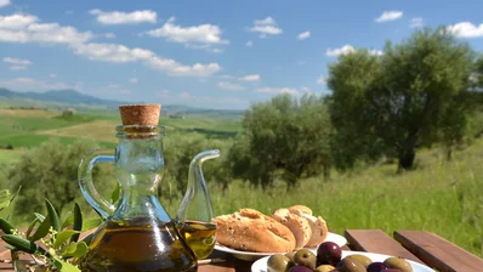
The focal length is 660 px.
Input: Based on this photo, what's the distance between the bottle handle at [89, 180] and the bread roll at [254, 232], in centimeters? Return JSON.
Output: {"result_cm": 21.8}
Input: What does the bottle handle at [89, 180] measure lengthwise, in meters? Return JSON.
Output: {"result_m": 0.066}
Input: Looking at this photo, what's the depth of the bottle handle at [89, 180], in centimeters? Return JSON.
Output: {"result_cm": 65.3}
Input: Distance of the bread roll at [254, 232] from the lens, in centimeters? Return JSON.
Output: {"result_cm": 76.5}
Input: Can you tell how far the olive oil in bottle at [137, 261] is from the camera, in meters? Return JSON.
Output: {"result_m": 0.594}
